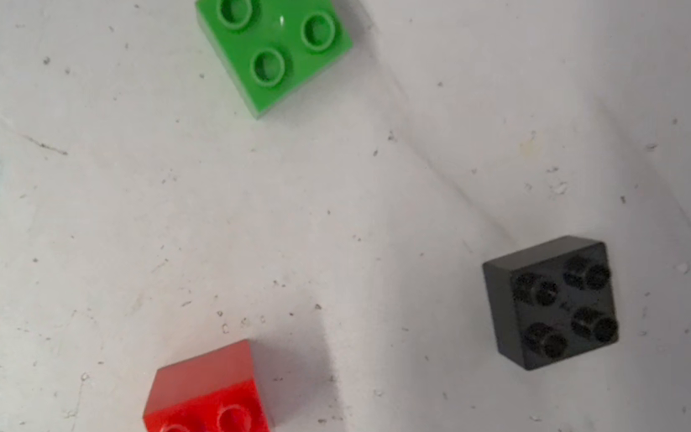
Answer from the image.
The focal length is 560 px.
distance camera the point at (226, 38)
about 15.8 centimeters
distance camera the point at (486, 318)
about 20.1 centimeters
distance camera the point at (198, 104)
about 17.6 centimeters
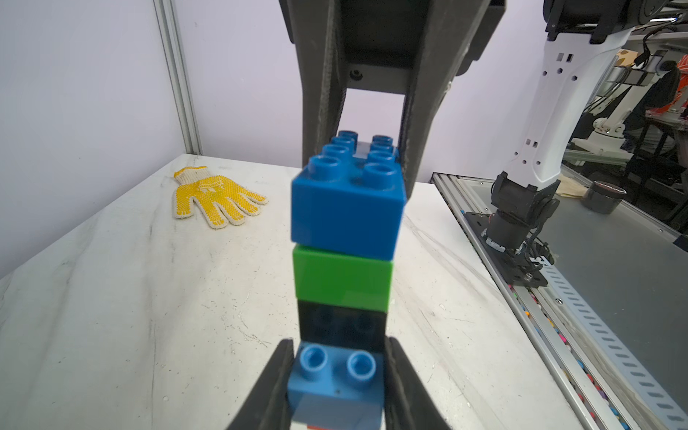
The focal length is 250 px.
distance camera the point at (437, 353)
about 31.5 centimeters
distance camera the point at (602, 353)
about 34.5 centimeters
distance camera the point at (607, 54)
about 28.5 centimeters
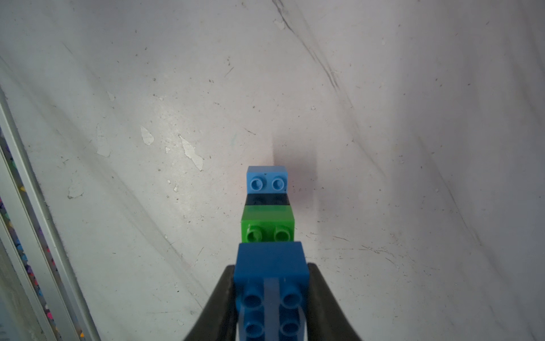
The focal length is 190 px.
distance camera the point at (280, 119)
about 19.3 centimeters
distance camera the point at (191, 110)
about 18.9 centimeters
distance camera the point at (360, 189)
about 21.2 centimeters
